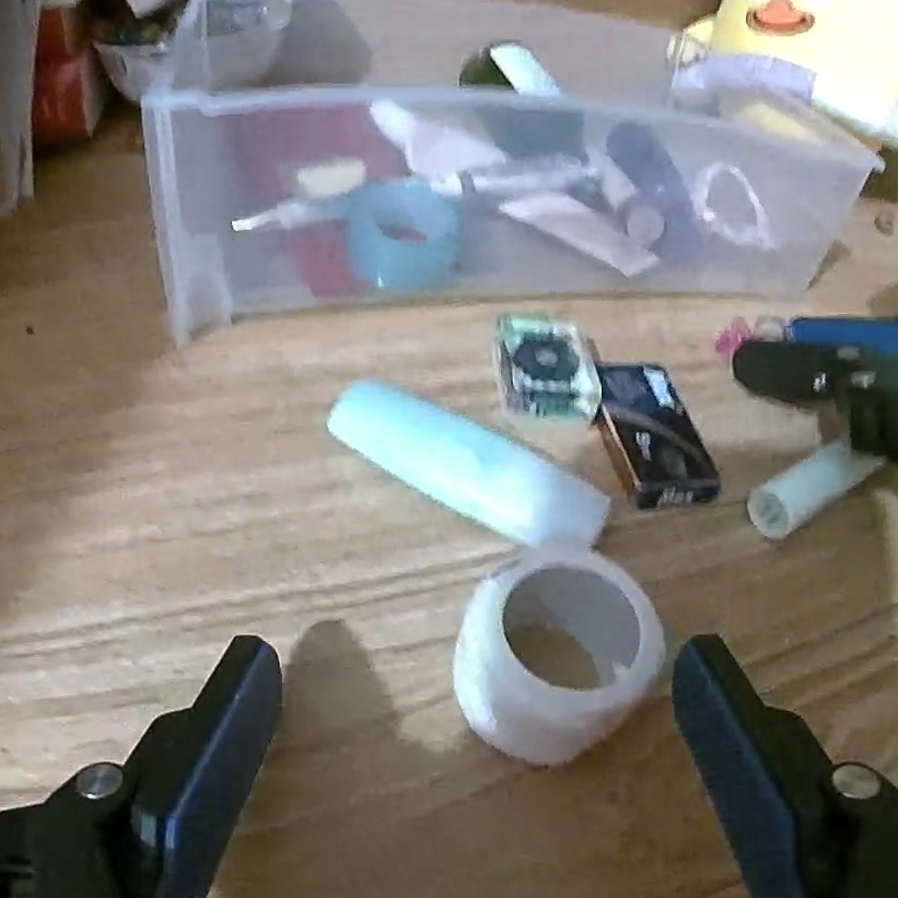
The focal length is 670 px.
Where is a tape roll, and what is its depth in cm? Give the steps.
Location: (573, 593)
Opposite edges: (473, 730), (628, 575)
Apparent span = √((628 − 473)² + (730 − 575)²) = 219 px
Real span ≈ 4.2 cm
Distance from the camera = focal length × real span ÷ apparent span = 670 × 4.2 ÷ 219 = 12.8 cm
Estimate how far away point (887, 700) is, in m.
0.14
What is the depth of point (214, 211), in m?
0.16
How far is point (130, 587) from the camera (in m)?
0.14
